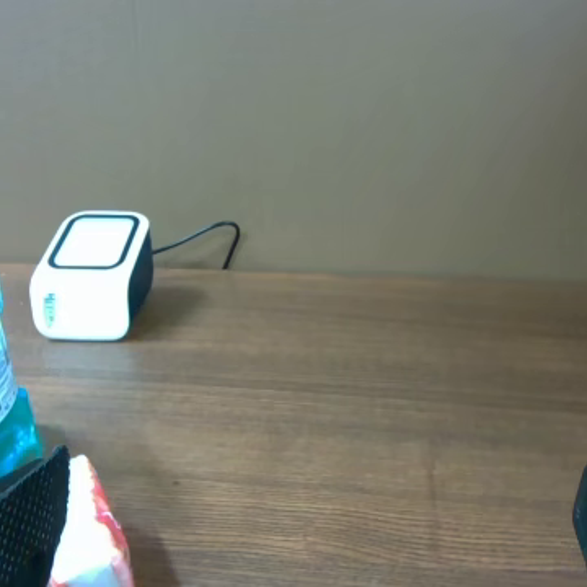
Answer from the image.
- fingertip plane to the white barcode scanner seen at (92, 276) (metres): 0.362
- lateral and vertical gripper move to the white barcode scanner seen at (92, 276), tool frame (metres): left: 0.207 / down: 0.112
